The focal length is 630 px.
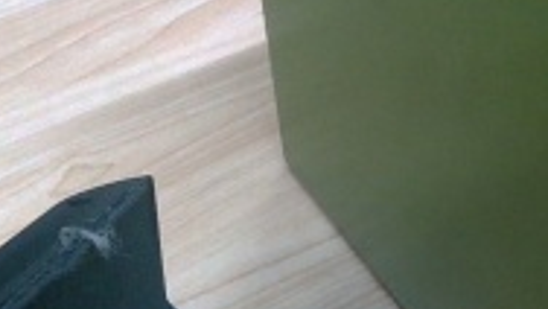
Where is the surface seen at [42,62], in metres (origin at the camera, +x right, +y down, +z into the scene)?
(-0.090, -0.036, 0.275)

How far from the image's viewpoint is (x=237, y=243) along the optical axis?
206 mm

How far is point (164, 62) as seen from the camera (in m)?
0.27

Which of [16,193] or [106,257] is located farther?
[16,193]

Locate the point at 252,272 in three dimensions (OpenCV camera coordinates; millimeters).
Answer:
(-6, 37, 198)

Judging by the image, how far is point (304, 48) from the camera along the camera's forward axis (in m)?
0.16

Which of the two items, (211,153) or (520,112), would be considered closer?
(520,112)

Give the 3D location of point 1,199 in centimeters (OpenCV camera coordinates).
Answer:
(-8.9, 1.6, 22.9)

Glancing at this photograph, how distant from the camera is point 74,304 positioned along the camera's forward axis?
0.254ft

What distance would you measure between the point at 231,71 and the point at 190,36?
30 mm

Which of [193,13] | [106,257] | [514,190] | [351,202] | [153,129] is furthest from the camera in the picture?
[193,13]

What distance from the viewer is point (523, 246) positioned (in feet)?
0.36

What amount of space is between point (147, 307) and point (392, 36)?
2.60 inches

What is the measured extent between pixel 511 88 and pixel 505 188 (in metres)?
0.02

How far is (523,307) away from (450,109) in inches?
1.65

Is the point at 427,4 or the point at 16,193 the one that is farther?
the point at 16,193

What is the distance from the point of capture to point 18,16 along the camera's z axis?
0.30 metres

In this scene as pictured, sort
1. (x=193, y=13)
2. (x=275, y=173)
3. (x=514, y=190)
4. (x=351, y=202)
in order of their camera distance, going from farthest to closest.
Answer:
(x=193, y=13) → (x=275, y=173) → (x=351, y=202) → (x=514, y=190)

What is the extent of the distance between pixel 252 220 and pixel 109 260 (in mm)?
127

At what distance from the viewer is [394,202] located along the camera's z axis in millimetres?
152

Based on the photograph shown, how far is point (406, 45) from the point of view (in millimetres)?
118

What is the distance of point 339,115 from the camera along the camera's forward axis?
0.16 metres

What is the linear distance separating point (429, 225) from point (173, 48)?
0.542ft
